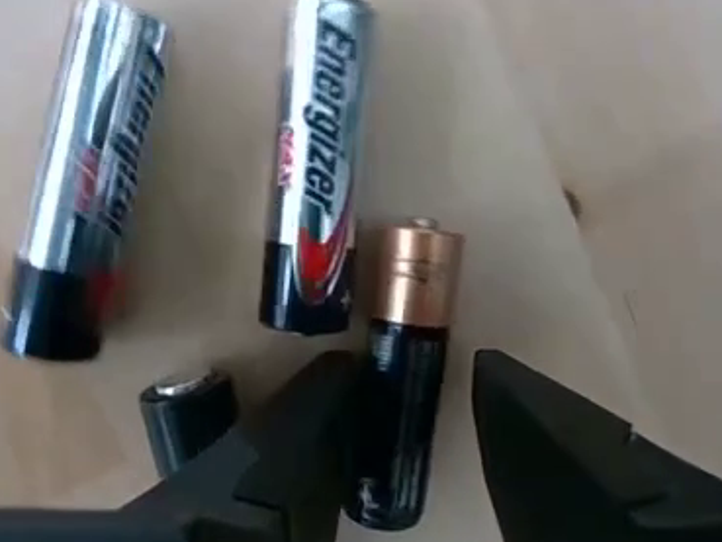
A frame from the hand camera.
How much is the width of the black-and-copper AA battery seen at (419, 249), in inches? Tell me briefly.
Edge to edge, the black-and-copper AA battery seen at (419, 249) spans 0.5 inches.
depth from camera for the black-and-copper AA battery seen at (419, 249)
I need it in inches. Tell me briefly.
In camera coordinates, the black-and-copper AA battery seen at (419, 249) has a depth of 3.7 inches.
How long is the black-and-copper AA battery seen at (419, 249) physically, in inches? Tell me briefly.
At full length, the black-and-copper AA battery seen at (419, 249) measures close to 1.9 inches.
